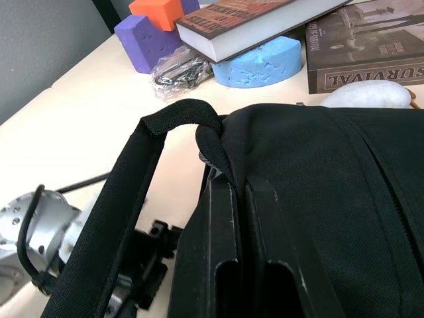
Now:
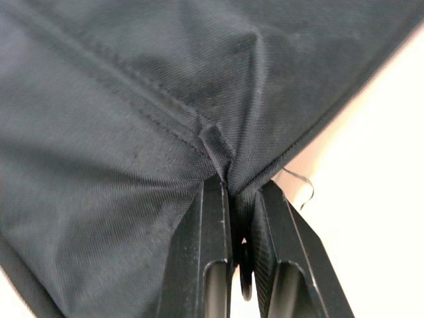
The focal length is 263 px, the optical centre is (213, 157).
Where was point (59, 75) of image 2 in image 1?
out of view
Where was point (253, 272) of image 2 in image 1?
on the gripper
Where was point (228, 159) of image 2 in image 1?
moved
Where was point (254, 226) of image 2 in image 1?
on the gripper
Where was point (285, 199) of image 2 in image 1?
on the gripper
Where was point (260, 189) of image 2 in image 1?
on the gripper
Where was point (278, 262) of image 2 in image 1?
on the gripper
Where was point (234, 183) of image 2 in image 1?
moved
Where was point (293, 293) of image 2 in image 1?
on the gripper
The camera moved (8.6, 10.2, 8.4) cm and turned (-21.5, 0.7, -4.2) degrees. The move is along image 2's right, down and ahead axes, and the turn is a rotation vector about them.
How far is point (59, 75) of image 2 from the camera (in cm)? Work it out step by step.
Same point in image 1: out of view, so can't triangulate
Depth: about 11.1 cm
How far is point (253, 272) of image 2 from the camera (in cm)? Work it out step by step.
Same point in image 1: it moves with the camera, so can't triangulate
Depth: about 7.5 cm
